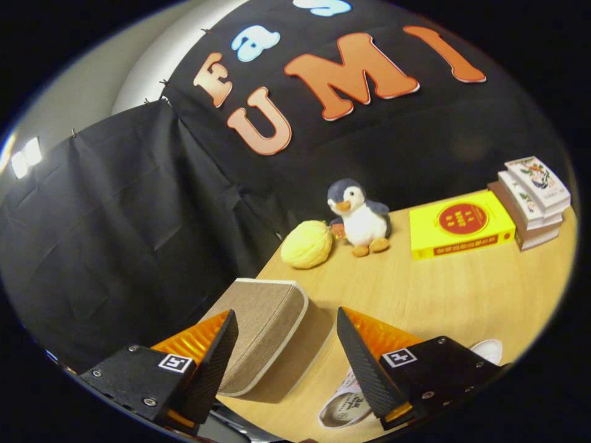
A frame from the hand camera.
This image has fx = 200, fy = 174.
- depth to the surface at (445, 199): 21in
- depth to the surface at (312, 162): 31in
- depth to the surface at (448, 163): 19in
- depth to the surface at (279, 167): 35in
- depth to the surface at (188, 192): 39in
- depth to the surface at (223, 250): 42in
